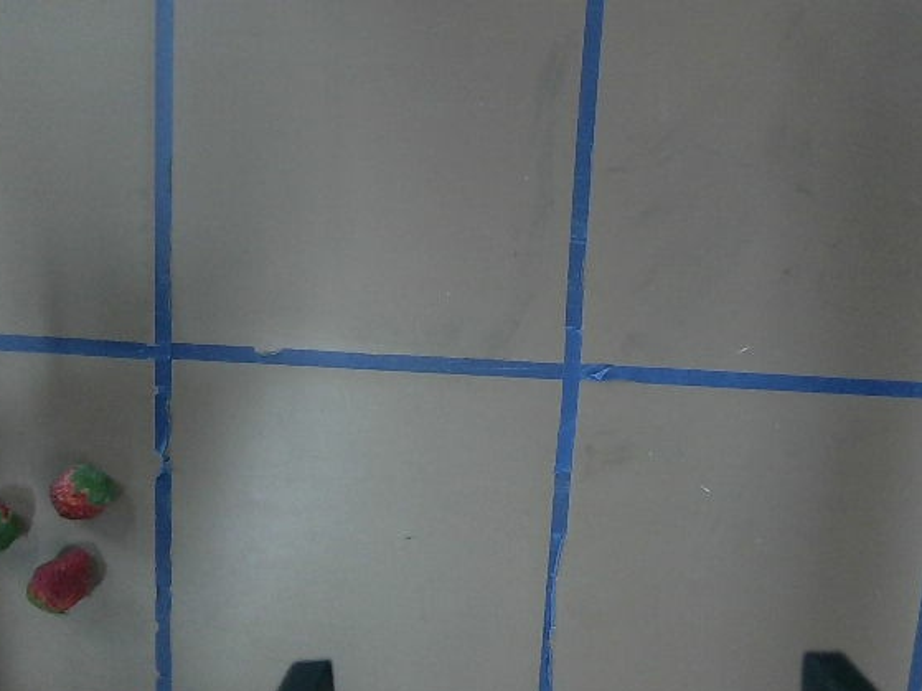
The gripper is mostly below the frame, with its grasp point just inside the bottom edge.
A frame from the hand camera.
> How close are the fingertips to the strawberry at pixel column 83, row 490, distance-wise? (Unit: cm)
approximately 38 centimeters
